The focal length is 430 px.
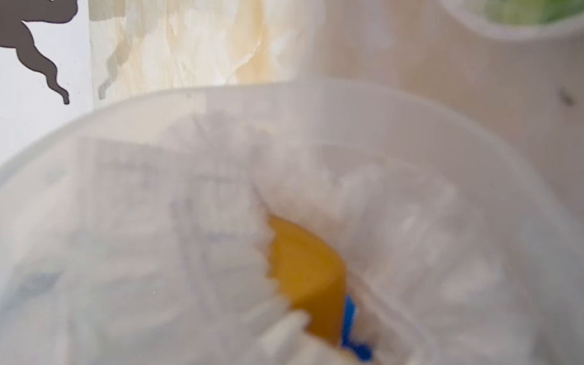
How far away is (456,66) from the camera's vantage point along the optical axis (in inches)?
3.72

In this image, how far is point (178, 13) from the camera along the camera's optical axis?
225mm

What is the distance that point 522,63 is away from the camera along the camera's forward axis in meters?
0.08

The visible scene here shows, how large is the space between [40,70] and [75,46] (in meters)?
0.05

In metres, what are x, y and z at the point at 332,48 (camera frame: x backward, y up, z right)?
(-0.127, 0.036, 0.011)

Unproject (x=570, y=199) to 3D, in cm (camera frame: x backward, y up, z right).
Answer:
(-8.0, -0.3, 4.9)

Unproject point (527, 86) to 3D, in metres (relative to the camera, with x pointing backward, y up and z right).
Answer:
(-0.083, 0.016, 0.043)

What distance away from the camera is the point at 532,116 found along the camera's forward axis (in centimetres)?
8.3

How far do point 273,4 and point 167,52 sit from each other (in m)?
0.12

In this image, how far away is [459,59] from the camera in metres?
0.09

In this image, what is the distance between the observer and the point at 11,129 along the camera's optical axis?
1.708 ft

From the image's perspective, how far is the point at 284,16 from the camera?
0.14 meters

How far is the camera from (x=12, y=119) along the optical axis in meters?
0.51

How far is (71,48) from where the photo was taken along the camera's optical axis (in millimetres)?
473
